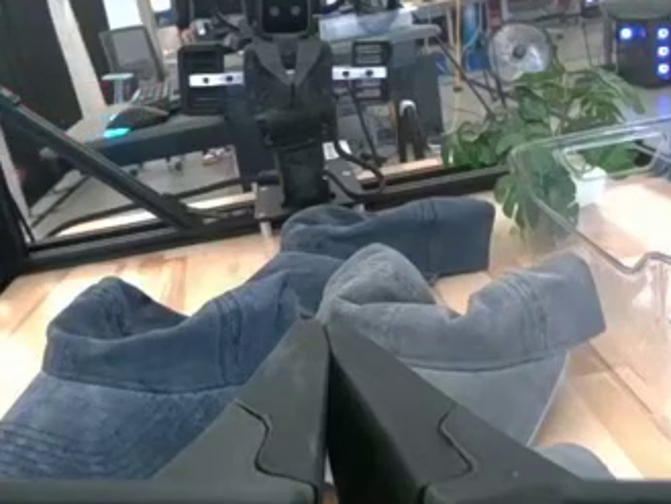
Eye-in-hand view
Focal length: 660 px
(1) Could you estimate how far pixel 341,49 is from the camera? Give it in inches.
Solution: 23.3
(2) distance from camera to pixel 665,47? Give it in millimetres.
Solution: 4345
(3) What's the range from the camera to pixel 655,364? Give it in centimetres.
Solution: 42.5
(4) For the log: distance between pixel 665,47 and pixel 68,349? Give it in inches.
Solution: 187.0
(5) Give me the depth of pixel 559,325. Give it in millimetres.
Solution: 379
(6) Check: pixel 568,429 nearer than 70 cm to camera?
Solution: yes
